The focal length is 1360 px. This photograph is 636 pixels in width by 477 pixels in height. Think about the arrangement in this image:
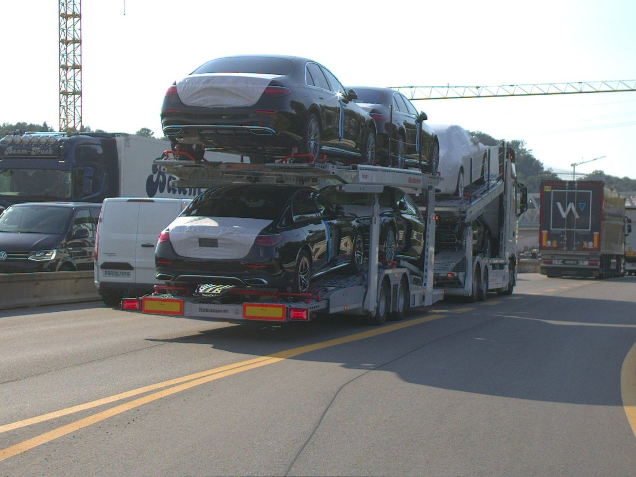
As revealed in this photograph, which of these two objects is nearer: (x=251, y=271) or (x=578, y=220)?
(x=251, y=271)

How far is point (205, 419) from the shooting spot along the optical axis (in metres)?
10.3

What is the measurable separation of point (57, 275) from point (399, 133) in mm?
6938

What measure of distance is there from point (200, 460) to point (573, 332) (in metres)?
12.9

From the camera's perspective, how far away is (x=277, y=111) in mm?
16822

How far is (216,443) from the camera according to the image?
9.18m

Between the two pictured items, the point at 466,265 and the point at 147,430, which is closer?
the point at 147,430

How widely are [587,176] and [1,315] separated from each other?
38.4 meters

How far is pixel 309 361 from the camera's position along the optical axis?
588 inches

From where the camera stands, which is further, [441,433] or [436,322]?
[436,322]

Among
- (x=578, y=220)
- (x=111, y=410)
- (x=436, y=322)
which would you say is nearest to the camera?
(x=111, y=410)

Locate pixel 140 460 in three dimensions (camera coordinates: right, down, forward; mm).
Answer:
(-1113, 1385, 8524)

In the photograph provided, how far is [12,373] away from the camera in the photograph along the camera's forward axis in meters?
13.1

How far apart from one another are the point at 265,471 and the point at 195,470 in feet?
1.48

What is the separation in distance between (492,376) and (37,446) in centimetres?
623

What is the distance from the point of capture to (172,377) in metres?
13.1

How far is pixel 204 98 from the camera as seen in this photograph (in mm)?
17083

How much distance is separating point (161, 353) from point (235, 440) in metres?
6.19

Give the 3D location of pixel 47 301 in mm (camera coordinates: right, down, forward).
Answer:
(-4699, 1097, 23609)

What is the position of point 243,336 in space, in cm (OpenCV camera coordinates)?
(-97, 128, 1779)

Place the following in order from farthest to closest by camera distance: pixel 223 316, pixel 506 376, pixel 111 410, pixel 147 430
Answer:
1. pixel 223 316
2. pixel 506 376
3. pixel 111 410
4. pixel 147 430

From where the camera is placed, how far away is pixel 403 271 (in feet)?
70.3

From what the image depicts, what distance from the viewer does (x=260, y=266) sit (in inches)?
663
